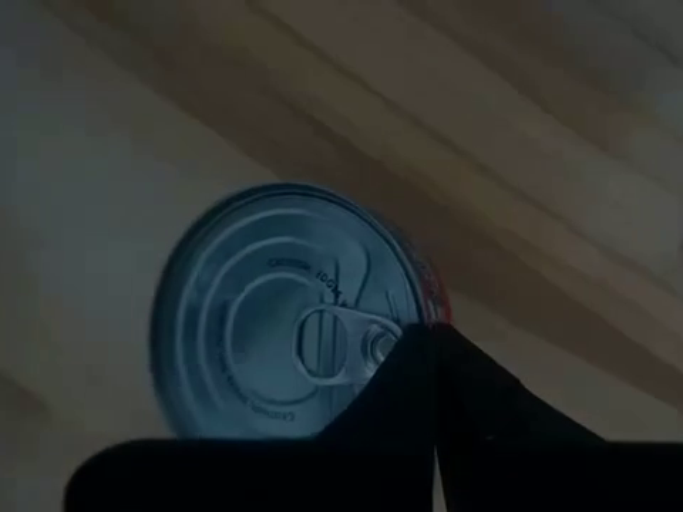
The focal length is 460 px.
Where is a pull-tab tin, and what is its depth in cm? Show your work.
Position in the image: (289, 320)
Edge pixels: (168, 421), (366, 215)
Apparent size = √((366 − 168)² + (421 − 215)²) = 286 px
Physical size ≈ 8.1 cm
Depth = focal length × physical size / apparent size = 460 × 8.1 / 286 = 13.0 cm
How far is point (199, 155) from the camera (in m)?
0.171
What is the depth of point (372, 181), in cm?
17.9
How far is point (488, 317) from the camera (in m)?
0.180
